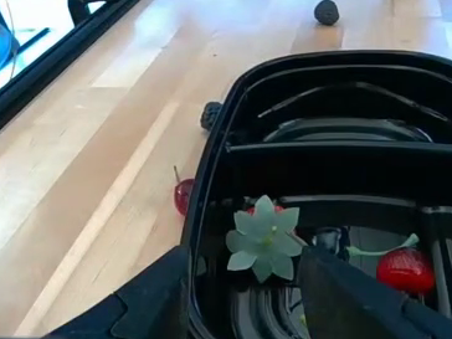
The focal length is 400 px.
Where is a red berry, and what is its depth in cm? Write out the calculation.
Position in the image: (404, 272)
Edge pixels: (376, 270), (432, 270)
Span in pixels = 432 − 376 = 56 px
True span ≈ 2.5 cm
Distance from the camera = focal length × true span / span in pixels = 400 × 2.5 / 56 = 17.9 cm
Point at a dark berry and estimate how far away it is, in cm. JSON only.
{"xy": [327, 13], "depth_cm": 41.7}
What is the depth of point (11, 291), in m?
0.224
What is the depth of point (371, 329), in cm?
6.8
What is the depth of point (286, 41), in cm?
40.9
